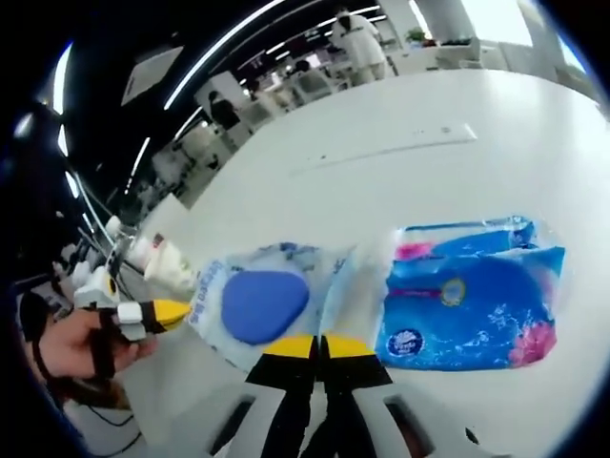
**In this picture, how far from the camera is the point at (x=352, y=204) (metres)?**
Roughly 0.213m.

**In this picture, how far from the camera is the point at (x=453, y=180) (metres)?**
Roughly 0.163m.

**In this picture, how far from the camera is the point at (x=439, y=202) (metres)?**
Roughly 0.158m.

